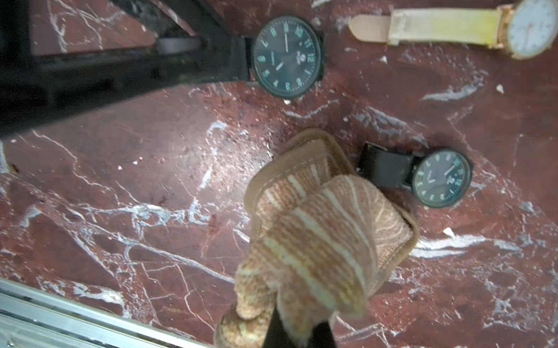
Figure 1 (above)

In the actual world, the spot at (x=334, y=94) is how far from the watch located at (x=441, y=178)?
8.9 centimetres
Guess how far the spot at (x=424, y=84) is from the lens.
14.5 centimetres
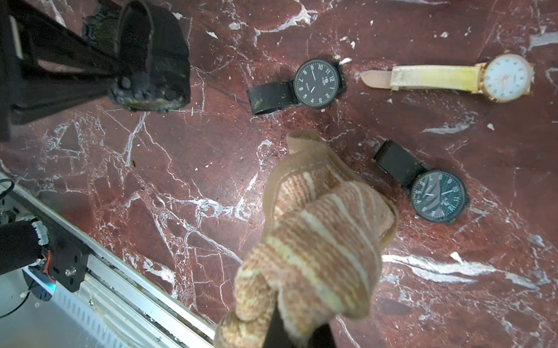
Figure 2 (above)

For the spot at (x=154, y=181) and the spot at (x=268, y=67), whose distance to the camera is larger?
the spot at (x=154, y=181)
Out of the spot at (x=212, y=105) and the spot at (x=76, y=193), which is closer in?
the spot at (x=212, y=105)
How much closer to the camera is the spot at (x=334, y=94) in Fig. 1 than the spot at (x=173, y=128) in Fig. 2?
13.0 centimetres
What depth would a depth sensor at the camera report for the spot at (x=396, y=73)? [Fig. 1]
14.5 centimetres
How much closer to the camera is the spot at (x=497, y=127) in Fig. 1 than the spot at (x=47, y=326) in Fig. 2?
28.0 centimetres
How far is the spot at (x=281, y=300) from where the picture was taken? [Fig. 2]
7.6 centimetres
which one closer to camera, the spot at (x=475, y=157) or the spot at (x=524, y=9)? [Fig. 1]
the spot at (x=524, y=9)
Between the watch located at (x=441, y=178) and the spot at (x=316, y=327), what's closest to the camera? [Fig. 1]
the spot at (x=316, y=327)
